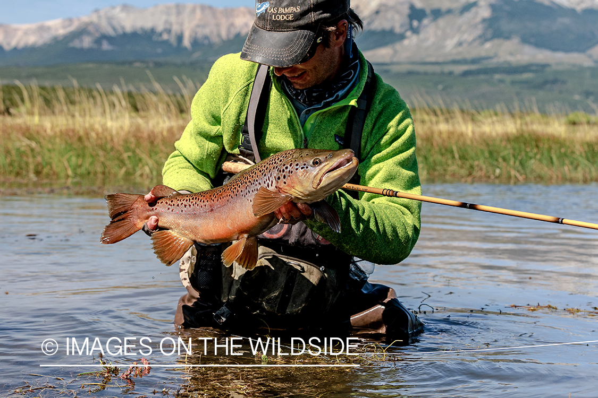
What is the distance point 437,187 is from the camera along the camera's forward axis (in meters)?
12.1

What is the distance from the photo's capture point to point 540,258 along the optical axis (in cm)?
649

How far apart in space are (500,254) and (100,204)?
17.1 feet

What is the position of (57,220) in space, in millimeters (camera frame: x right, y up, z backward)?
(-2694, -240, -7977)

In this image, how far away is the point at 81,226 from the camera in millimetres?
7637

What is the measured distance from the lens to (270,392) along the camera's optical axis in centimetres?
292

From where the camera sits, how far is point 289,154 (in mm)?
2928

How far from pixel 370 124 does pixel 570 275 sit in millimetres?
2850

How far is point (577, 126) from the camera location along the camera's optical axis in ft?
65.4

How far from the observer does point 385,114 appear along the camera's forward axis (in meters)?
3.81

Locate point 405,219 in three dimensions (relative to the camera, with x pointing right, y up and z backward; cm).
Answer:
(54, -11, -367)

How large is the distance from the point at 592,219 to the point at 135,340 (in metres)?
6.54

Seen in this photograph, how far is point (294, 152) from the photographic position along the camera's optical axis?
291 cm

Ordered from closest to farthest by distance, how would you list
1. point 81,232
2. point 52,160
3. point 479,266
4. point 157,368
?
point 157,368 → point 479,266 → point 81,232 → point 52,160

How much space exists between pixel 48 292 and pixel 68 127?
8.16 meters

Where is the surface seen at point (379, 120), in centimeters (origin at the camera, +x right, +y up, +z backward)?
(43, 42, -380)

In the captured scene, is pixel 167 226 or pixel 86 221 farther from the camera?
pixel 86 221

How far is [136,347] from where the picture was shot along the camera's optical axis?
3.58 metres

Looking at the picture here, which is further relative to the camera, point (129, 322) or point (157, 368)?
point (129, 322)

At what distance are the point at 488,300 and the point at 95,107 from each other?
10809 mm

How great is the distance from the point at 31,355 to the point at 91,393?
68cm

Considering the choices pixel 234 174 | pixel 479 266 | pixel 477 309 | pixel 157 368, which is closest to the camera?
pixel 157 368

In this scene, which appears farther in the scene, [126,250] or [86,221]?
[86,221]
